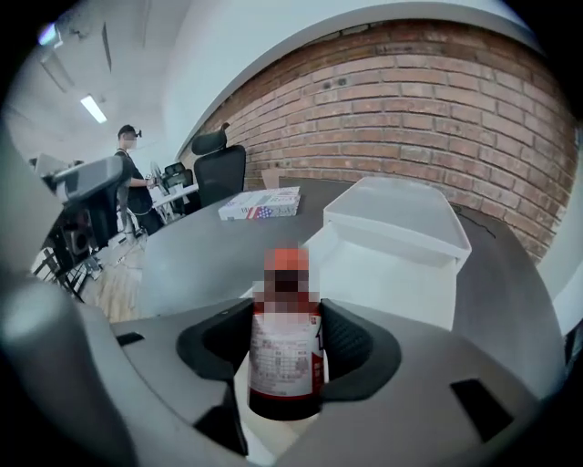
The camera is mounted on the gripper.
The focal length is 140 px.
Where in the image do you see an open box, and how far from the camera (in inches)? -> column 401, row 275, 5.8 in
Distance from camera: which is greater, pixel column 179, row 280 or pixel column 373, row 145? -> Pixel column 373, row 145
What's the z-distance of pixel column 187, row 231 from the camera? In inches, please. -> Roughly 16.9 in
